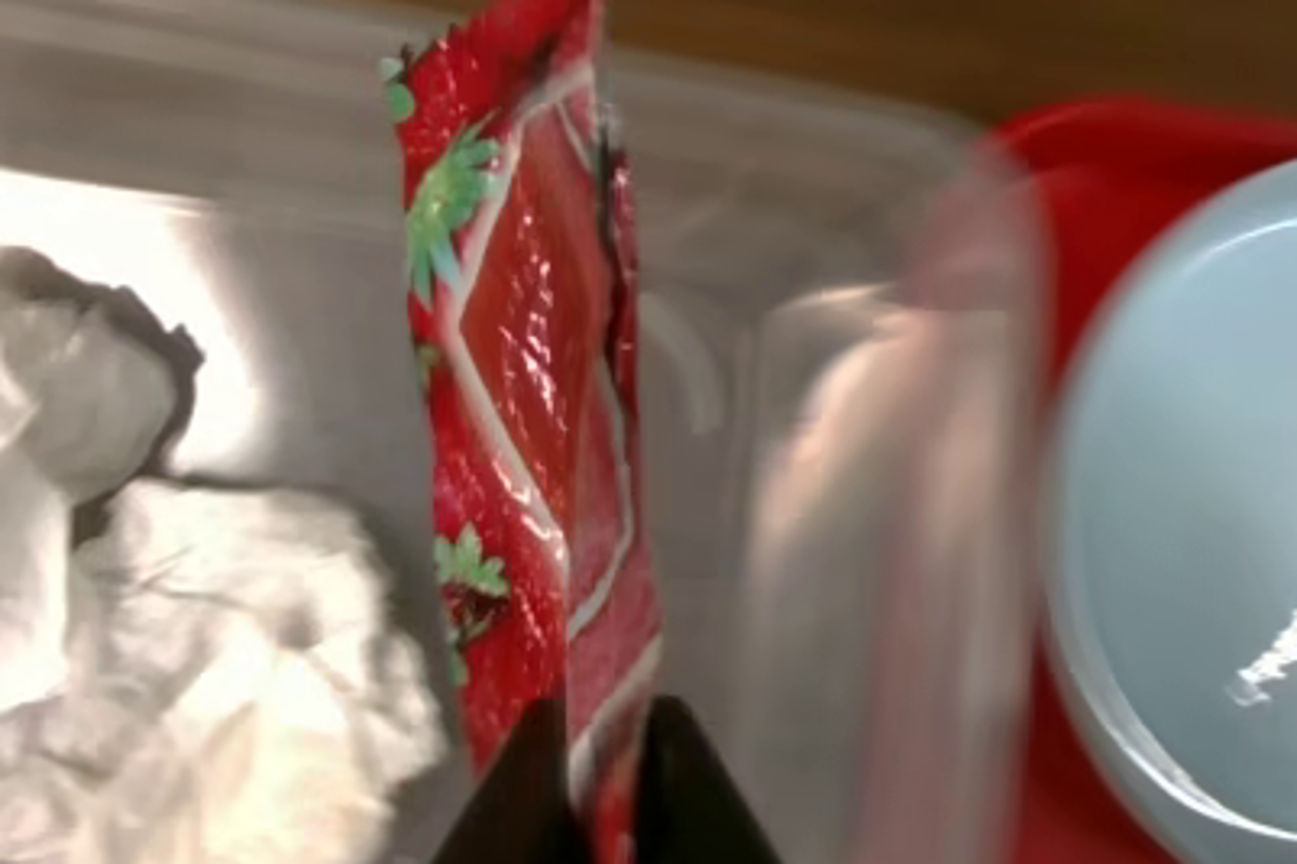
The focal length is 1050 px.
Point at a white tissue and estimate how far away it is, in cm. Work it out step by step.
Location: (195, 781)
Edge pixels: (72, 661), (383, 840)
Apparent size = √((383 − 72)² + (840 − 661)²) = 359 px
Real size ≈ 7.2 cm
Depth = focal length × real size ÷ apparent size = 1050 × 7.2 ÷ 359 = 21.1 cm
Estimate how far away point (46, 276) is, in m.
0.232
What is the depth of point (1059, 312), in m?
0.263
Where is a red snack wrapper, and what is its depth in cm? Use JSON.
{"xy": [519, 169], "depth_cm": 9.3}
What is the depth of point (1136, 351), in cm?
26.3
